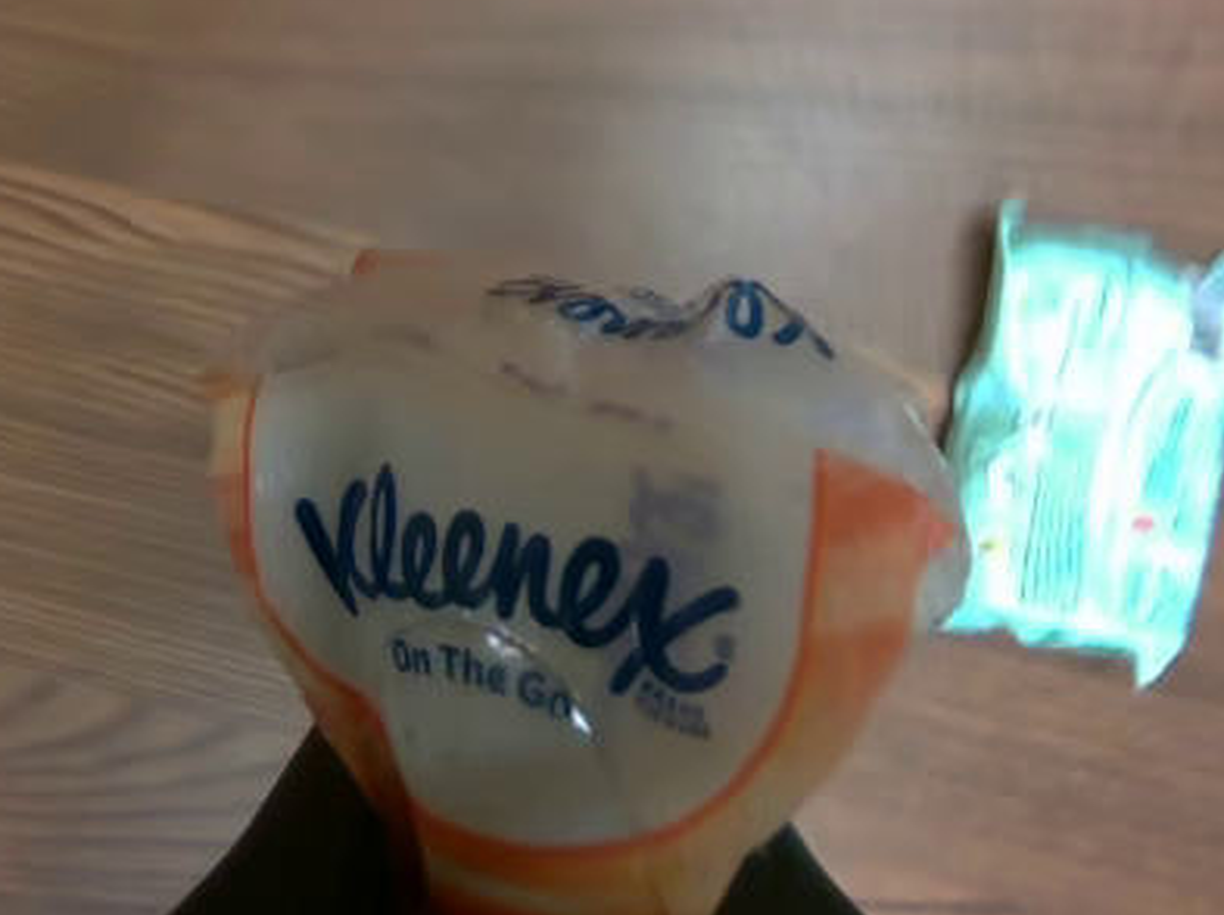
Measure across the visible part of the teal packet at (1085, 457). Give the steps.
Real size ≈ 12.2 cm
Opposite edges: (1041, 646), (1138, 234)
Size in the image = √((1138 − 1041)² + (646 − 234)²) = 423 px
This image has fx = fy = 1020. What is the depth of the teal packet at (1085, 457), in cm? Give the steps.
Depth = focal length × real size / size in the image = 1020 × 12.2 / 423 = 29.4 cm
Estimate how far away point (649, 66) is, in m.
0.296
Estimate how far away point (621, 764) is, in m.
0.061
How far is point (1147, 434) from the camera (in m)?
0.276
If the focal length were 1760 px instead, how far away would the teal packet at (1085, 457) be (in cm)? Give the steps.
Depth = focal length × real size / size in the image = 1760 × 12.2 / 423 = 50.8 cm
